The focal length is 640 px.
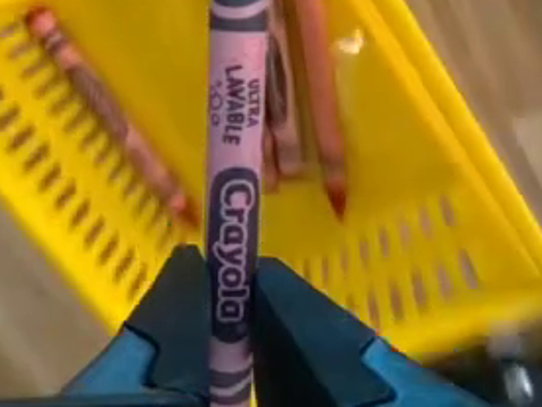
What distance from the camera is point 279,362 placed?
0.081 meters

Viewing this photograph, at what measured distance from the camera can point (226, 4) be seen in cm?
8.5

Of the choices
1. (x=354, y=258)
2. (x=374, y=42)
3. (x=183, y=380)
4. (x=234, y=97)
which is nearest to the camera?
(x=183, y=380)

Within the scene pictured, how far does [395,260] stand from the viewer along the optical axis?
0.661 feet

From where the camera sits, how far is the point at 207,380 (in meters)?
0.067

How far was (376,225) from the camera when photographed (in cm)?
21.5

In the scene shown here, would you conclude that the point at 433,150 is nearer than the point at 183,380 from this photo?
No

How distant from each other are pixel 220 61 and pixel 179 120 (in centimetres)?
12.4

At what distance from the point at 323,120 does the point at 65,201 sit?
0.265ft

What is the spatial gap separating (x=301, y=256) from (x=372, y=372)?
15.5 cm

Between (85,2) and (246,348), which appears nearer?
(246,348)

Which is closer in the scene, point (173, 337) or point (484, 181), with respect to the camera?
point (173, 337)

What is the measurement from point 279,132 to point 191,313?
0.126 meters

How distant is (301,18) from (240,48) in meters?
0.104

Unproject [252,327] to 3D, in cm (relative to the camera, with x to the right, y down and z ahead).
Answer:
(-0.3, 1.8, 9.5)

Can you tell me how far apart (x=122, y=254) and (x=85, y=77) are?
0.190 feet

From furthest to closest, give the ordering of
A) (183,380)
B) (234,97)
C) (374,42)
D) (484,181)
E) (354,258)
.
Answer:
1. (354,258)
2. (374,42)
3. (484,181)
4. (234,97)
5. (183,380)

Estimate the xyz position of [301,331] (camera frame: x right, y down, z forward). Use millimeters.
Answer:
(3, 15, 79)

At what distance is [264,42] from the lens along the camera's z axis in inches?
3.47

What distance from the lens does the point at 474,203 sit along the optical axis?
7.75 inches

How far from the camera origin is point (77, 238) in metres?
0.181

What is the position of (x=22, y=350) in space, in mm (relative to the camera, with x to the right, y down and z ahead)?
(-109, 65, 271)

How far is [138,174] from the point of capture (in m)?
0.214
